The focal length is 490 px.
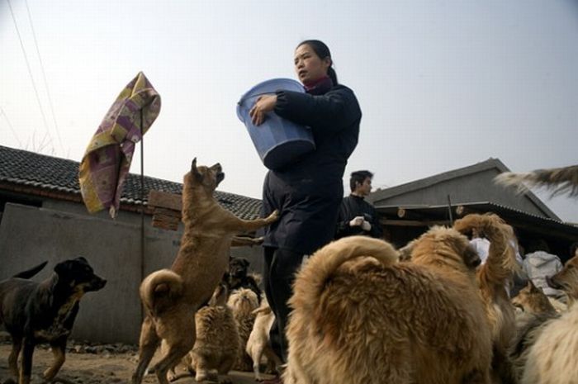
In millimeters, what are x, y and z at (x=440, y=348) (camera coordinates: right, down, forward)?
(653, 672, 2111)

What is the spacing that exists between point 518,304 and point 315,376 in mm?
4914

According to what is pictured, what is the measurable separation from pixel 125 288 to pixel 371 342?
821cm

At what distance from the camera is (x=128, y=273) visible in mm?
9500

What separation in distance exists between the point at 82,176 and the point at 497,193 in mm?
16999

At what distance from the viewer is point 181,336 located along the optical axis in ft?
14.6

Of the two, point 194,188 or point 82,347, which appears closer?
point 194,188

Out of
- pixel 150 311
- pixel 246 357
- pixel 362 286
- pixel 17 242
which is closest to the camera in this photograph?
pixel 362 286

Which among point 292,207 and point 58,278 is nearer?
point 292,207

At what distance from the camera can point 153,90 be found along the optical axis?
7.62 metres

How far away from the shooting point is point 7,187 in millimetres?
13672

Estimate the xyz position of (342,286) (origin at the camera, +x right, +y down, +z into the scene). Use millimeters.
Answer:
(231, 412, 2127)

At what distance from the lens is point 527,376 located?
2729mm

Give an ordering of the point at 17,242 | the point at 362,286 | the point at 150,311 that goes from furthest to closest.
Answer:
the point at 17,242 > the point at 150,311 > the point at 362,286

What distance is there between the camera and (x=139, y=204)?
14.5 m

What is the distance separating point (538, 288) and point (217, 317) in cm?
431

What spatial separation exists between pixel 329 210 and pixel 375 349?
1169 millimetres

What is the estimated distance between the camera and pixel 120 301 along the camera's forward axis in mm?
9258

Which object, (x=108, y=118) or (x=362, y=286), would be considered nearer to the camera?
(x=362, y=286)

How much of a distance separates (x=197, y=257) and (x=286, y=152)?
2251 millimetres

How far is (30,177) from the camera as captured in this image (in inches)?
585

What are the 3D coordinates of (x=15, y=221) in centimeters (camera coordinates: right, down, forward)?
(-490, 53, 877)

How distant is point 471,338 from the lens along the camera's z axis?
7.18 ft
